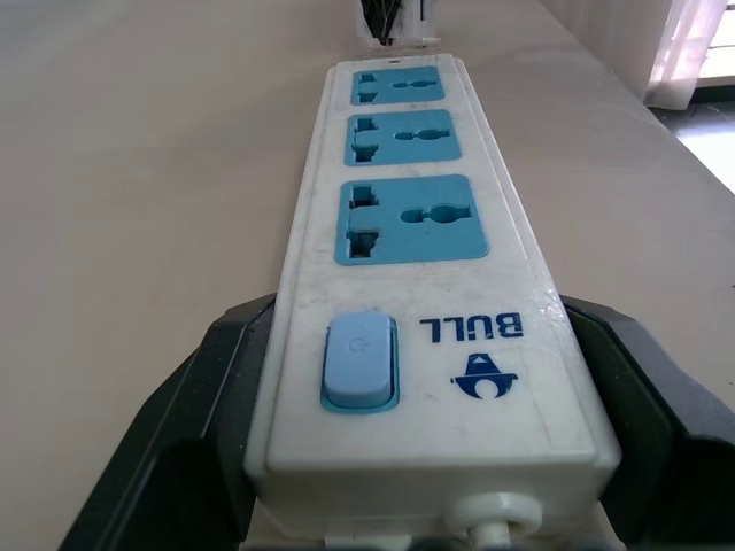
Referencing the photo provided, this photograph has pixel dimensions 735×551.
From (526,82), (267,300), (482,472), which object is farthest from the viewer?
(526,82)

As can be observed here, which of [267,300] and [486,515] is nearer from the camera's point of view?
[486,515]

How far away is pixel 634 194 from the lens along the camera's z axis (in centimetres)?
15.8

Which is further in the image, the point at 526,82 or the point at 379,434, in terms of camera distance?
the point at 526,82

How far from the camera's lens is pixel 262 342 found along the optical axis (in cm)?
8.2

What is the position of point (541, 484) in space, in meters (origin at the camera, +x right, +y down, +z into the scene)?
(0.026, 0.031, 0.066)

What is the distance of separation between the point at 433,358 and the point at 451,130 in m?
0.08

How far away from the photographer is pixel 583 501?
69 millimetres

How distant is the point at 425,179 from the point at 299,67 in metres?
0.19

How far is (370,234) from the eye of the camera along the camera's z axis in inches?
4.05

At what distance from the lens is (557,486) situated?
0.07 meters

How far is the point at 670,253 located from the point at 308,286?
11.3 centimetres

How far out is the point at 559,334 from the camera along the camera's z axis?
7.6cm

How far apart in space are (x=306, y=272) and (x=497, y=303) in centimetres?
3.8

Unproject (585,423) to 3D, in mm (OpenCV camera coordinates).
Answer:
(32, 21, 66)

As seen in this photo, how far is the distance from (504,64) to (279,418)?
0.24 metres

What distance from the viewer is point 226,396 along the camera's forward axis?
2.55 inches

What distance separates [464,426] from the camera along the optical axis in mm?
67

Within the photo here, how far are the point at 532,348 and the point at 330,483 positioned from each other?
0.127 ft

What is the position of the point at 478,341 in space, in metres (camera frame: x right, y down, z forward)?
(0.019, 0.011, 0.077)

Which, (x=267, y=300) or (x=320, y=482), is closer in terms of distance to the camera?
(x=320, y=482)

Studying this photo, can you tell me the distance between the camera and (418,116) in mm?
144

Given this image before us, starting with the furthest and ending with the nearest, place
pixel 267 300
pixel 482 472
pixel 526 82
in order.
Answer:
pixel 526 82 → pixel 267 300 → pixel 482 472
